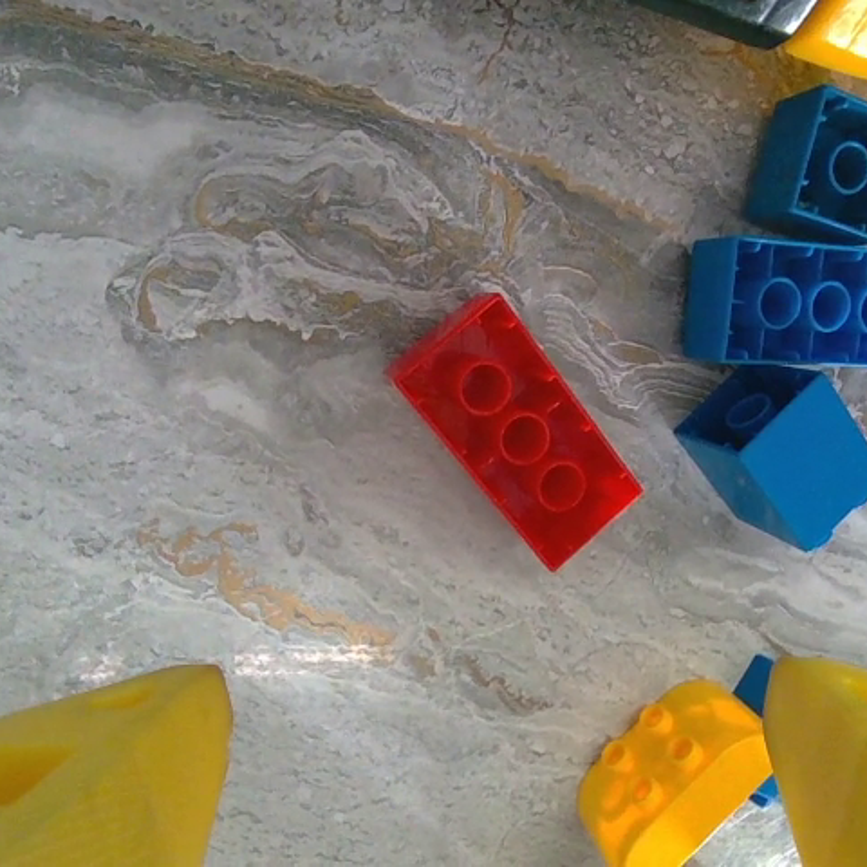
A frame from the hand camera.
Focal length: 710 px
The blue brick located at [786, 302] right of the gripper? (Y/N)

Y

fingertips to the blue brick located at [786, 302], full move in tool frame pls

Move the gripper 7.7 centimeters to the right, 2.3 centimeters up and 11.4 centimeters forward.

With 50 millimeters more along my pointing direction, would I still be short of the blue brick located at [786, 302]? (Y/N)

Y

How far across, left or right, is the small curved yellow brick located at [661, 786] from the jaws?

Something like 4.8 centimeters to the right.

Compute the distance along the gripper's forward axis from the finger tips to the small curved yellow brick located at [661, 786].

Approximately 6.8 centimeters.

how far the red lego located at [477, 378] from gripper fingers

It's 8.9 centimeters.

